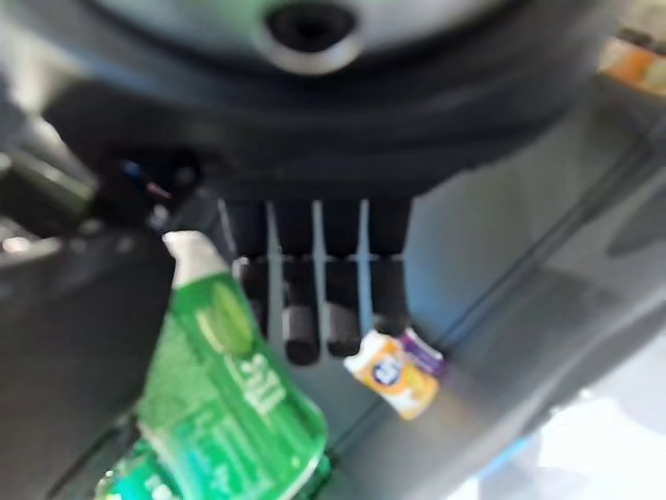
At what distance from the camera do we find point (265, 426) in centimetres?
8.9

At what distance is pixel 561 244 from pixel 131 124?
362 mm

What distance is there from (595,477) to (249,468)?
0.409 feet

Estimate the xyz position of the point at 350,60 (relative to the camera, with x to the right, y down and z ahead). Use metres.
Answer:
(0.003, -0.028, 0.045)

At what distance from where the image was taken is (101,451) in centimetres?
6.8

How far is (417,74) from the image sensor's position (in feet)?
0.149

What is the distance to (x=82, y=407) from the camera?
0.194 feet

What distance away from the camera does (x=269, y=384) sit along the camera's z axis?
9.3 cm

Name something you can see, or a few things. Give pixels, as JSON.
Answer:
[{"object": "cup", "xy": [390, 376]}]

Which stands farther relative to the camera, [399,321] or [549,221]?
[549,221]

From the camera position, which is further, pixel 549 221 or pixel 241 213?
pixel 549 221

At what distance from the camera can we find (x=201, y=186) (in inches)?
2.66

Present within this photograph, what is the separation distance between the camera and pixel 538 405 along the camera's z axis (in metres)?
0.151

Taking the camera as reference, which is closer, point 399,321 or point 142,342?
point 142,342

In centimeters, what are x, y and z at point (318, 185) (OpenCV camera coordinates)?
(-0.3, -1.8, 7.4)

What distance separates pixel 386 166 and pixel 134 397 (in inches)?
2.76

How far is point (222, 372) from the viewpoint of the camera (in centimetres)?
9.0

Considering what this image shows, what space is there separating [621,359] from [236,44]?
17.3cm
